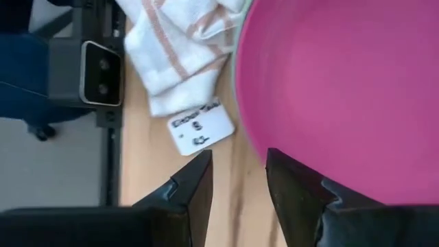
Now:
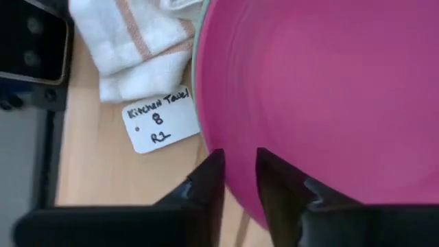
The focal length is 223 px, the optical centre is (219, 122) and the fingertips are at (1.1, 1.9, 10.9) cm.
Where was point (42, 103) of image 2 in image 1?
[105, 123]
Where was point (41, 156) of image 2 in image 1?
[105, 166]
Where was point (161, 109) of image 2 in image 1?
[199, 117]
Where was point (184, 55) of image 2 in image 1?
[214, 73]
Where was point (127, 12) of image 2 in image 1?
[167, 45]
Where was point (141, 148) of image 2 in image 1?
[185, 151]
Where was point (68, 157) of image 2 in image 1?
[127, 165]
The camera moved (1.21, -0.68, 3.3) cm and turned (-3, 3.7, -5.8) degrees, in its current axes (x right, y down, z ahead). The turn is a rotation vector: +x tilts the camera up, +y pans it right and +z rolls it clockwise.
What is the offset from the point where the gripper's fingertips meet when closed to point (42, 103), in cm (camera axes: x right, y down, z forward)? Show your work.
Same point in image 1: (105, 123)
Lens distortion: small
Without the rotation = (105, 123) rotated by (3, -3.7, 5.8) degrees = (87, 98)
Shift in x = 87 − 42 = 45 px
Pixels from centre = 87 − 219 = -132 px
Depth = (focal length × move right − pixels from centre × move ahead) ÷ shift = (223 × 1.21 − (-132) × 3.3) ÷ 45 = (269.83 − (-435.6)) ÷ 45 = 705.43 ÷ 45 = 15.7 cm
Right of the camera ≈ -12.6 cm
Down from the camera ≈ -1.4 cm
Offset = (right, down, depth) − fingertips = (-12.6, -1.4, 15.7) − (1.1, 1.9, 10.9) = (-13.7, -3.3, 4.8) cm
Between the fingers? no
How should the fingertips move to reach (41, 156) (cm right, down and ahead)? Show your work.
Same point in image 1: (105, 166)
Lens distortion: small
Without the rotation = (105, 166) rotated by (3, -3.7, 5.8) degrees = (84, 143)
Shift in x = 84 − 41 = 43 px
Pixels from centre = 84 − 219 = -135 px
Depth = (focal length × move right − pixels from centre × move ahead) ÷ shift = (223 × 1.21 − (-135) × 3.3) ÷ 43 = (269.83 − (-445.5)) ÷ 43 = 715.33 ÷ 43 = 16.6 cm
Right of the camera ≈ -13.4 cm
Down from the camera ≈ 2.6 cm
Offset = (right, down, depth) − fingertips = (-13.4, 2.6, 16.6) − (1.1, 1.9, 10.9) = (-14.5, 0.7, 5.7) cm
Between the fingers? no
